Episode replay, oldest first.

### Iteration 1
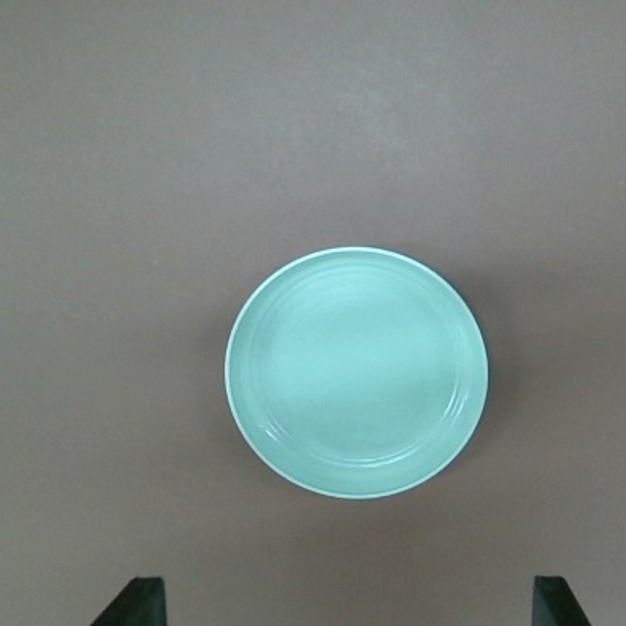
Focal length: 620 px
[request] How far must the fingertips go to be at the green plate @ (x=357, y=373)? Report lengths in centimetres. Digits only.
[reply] 32.8

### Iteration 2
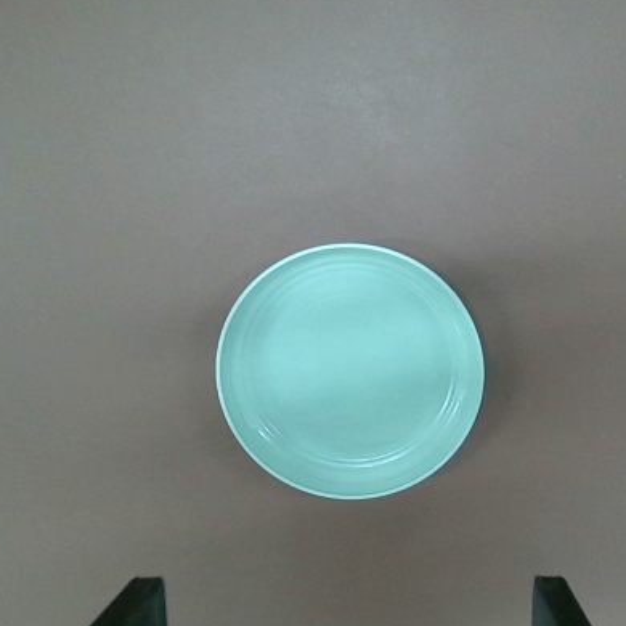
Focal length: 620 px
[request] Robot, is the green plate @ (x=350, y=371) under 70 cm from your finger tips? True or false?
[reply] True

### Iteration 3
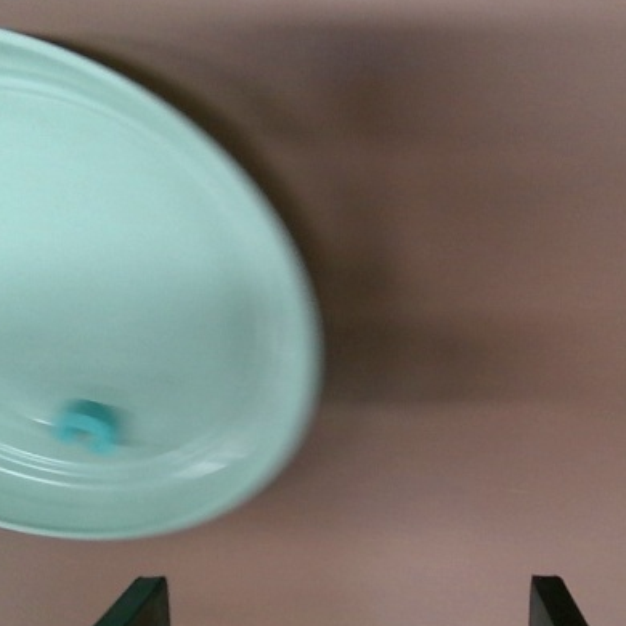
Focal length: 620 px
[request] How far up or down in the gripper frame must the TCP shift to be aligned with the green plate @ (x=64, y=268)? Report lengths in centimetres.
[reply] up by 8.8
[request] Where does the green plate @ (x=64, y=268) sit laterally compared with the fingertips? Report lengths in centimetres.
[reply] left by 10.7

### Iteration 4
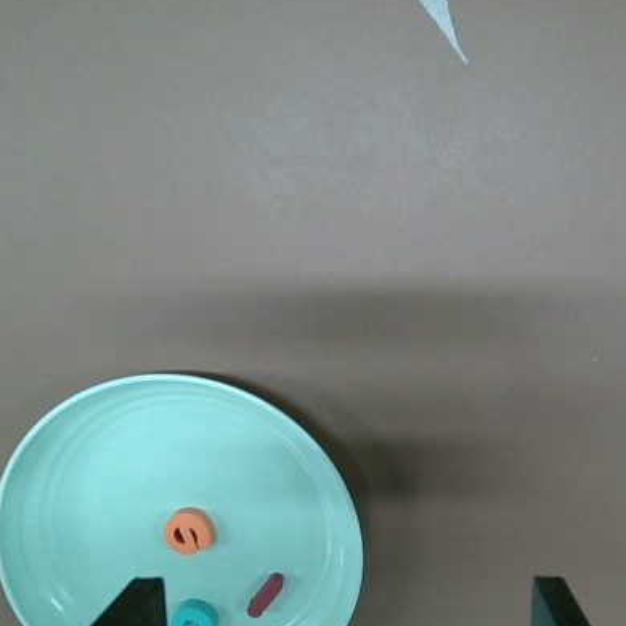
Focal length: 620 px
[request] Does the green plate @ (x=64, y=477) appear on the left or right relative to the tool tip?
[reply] left
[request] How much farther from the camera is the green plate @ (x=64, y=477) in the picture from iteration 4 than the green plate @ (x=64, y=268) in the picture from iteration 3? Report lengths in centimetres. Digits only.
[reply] 11.7
